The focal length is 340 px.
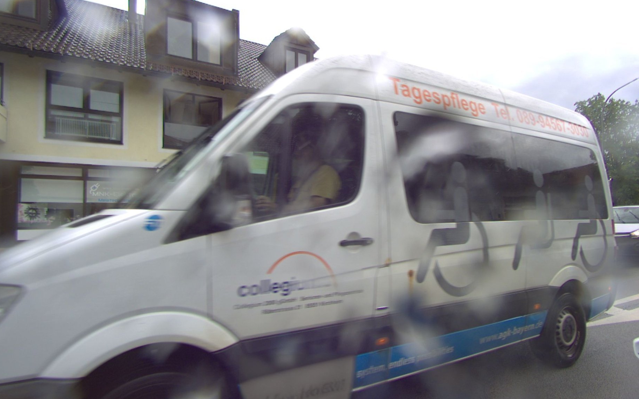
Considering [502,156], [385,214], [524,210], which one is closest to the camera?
[385,214]

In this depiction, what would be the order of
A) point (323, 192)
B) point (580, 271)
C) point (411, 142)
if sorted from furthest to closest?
point (580, 271)
point (411, 142)
point (323, 192)

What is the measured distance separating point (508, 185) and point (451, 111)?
0.84 meters

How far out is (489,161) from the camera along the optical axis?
10.1ft

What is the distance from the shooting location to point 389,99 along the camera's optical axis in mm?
2458

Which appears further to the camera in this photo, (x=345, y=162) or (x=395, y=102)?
(x=395, y=102)

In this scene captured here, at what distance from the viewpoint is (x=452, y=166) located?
2645 mm

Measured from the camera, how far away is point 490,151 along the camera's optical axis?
3.04m

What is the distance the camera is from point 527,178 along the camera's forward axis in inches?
131

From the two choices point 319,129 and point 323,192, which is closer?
point 323,192

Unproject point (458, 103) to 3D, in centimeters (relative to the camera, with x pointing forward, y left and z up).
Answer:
(280, -113, 75)

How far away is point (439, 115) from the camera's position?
2684 mm

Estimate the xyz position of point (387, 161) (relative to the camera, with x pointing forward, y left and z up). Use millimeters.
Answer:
(2441, -482, 259)

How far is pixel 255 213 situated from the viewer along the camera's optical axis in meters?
2.03

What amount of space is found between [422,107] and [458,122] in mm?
351

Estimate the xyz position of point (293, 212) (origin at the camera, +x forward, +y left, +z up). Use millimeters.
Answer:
(2017, 153, -74)

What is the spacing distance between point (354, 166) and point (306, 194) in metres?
0.36

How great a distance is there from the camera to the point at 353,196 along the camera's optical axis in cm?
203

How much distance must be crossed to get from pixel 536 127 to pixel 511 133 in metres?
0.57

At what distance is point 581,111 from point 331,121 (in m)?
3.20

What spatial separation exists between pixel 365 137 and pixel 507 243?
5.26ft

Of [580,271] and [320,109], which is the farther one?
[580,271]

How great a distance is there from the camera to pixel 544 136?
3419 mm
